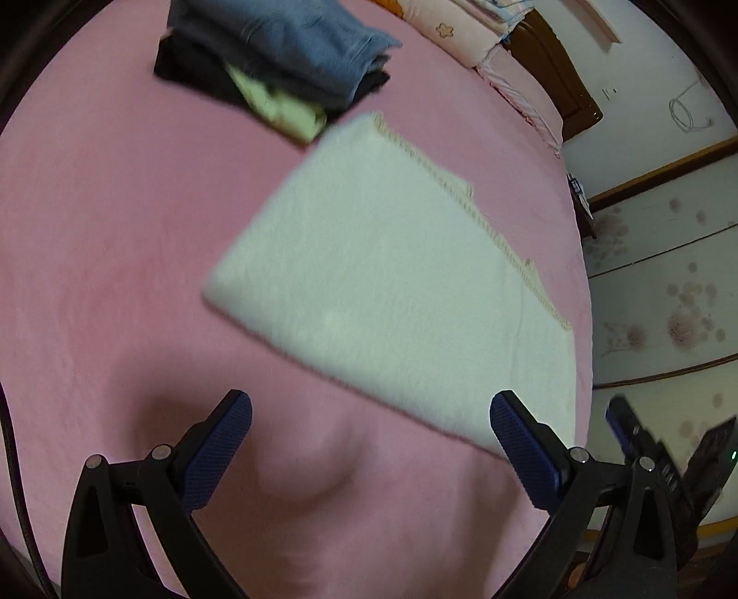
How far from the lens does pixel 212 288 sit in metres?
0.185

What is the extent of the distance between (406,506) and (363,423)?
99mm

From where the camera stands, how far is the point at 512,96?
879mm

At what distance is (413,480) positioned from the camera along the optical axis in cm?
23.0

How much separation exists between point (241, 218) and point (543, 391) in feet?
1.594

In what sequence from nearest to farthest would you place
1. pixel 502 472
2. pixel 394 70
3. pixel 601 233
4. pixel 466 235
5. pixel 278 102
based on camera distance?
pixel 278 102 < pixel 502 472 < pixel 466 235 < pixel 394 70 < pixel 601 233

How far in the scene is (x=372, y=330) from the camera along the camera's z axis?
0.814 feet

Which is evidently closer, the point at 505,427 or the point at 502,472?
the point at 505,427

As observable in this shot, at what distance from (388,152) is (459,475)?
1.296ft

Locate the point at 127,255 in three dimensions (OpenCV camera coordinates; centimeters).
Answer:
(-18.0, -4.2, 15.3)

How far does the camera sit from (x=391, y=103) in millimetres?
387

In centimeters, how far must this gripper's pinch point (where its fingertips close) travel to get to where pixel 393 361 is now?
12.5

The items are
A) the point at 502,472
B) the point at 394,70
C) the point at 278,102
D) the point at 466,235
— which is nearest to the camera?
the point at 278,102

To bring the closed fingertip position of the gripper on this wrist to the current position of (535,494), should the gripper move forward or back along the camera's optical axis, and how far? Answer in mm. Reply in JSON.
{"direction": "back", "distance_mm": 70}

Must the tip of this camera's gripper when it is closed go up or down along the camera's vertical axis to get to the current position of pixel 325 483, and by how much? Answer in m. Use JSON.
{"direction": "down", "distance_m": 0.099}

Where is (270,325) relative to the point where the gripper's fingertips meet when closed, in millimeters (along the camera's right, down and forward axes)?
(-70, -24, 70)

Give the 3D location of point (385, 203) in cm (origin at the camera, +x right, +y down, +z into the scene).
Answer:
(2.0, -11.7, 29.5)

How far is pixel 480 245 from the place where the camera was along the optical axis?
1.280 feet

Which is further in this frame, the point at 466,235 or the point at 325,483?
the point at 466,235

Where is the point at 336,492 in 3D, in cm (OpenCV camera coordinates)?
(-2.4, 14.4, 19.1)

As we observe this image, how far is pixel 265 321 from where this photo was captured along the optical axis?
199mm

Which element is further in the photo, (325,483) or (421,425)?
(421,425)

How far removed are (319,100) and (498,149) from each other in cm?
55.2

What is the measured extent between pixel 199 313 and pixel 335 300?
11.0cm

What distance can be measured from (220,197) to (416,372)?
0.790 feet

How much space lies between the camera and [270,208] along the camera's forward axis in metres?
0.211

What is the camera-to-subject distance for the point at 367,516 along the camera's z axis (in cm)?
19.6
